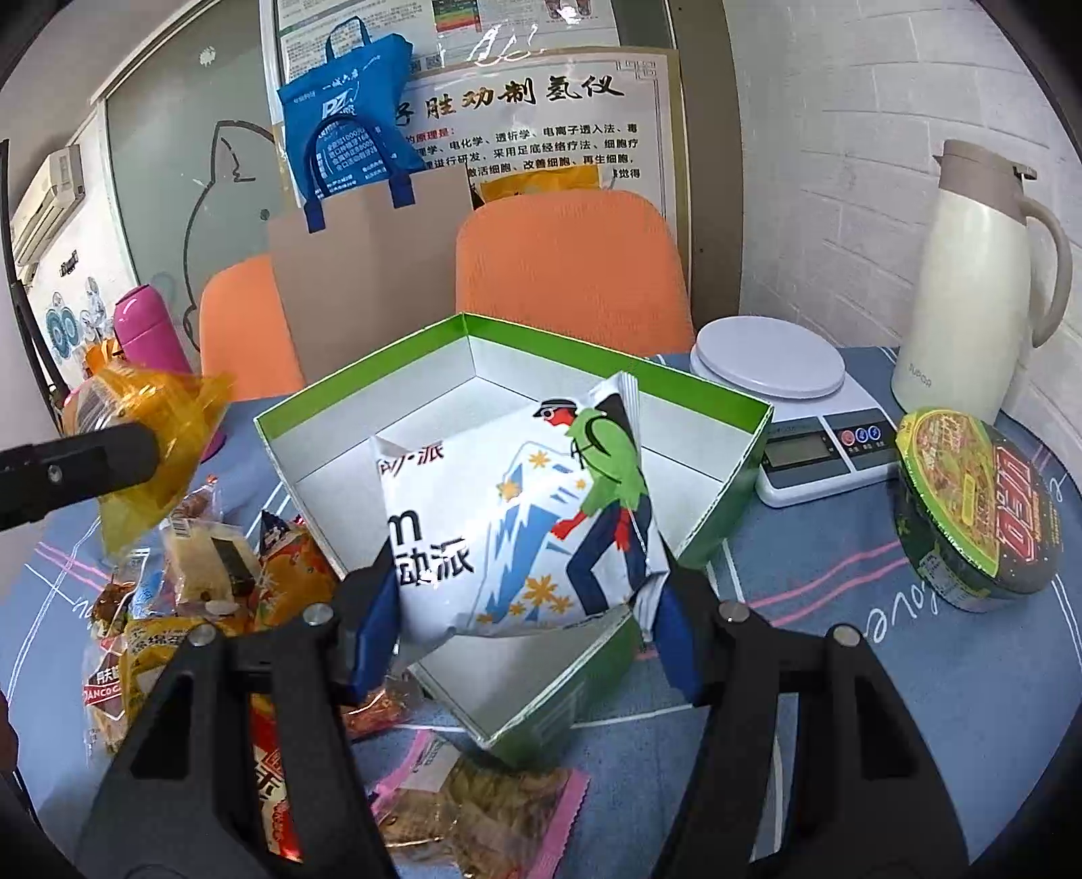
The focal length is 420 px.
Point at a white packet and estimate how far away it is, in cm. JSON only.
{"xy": [520, 523], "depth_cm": 9.0}
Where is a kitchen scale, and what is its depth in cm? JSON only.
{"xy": [828, 437], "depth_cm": 23.5}
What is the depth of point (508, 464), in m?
0.10
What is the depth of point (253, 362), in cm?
81.1
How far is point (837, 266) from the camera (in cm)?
48.5
